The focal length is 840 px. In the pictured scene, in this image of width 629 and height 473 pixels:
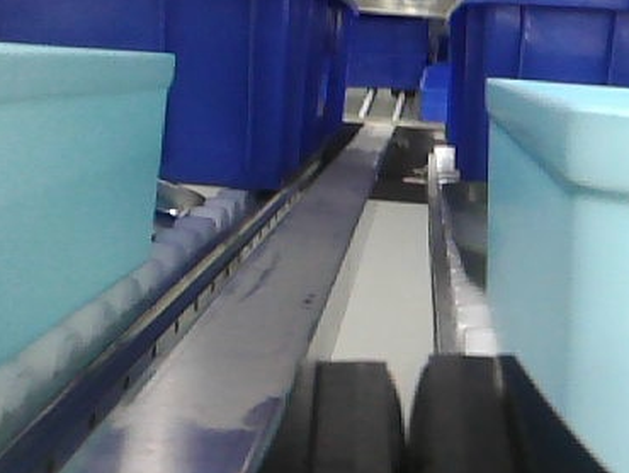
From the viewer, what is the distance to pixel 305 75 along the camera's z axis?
2.218 feet

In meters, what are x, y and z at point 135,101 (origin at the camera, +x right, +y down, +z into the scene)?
(-0.078, -0.060, 0.382)

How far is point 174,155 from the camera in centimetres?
64.8

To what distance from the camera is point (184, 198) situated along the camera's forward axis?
63.3 cm

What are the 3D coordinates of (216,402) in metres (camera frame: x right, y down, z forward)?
(-0.027, 0.047, 0.247)

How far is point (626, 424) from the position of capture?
192 millimetres

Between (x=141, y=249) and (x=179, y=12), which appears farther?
(x=179, y=12)

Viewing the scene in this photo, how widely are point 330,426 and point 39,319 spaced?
0.265 metres

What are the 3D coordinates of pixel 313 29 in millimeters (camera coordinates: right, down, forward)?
(0, -168, 683)

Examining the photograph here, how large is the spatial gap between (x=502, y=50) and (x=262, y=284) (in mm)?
354

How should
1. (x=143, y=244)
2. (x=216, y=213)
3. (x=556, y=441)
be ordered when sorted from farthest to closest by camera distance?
(x=216, y=213), (x=143, y=244), (x=556, y=441)

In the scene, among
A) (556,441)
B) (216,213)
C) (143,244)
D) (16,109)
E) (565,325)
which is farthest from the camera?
(216,213)

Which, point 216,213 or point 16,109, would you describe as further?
point 216,213

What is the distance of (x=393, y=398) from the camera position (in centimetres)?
10.4

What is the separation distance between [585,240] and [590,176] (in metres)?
0.016

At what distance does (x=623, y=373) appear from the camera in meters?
0.188

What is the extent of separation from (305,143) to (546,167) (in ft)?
1.598

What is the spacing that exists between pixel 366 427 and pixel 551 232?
151mm

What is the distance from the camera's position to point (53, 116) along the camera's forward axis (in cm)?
31.6

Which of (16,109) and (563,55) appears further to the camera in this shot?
(563,55)

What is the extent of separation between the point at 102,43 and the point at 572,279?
0.511 m

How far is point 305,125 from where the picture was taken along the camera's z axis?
2.351ft

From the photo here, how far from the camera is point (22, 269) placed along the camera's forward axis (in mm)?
317
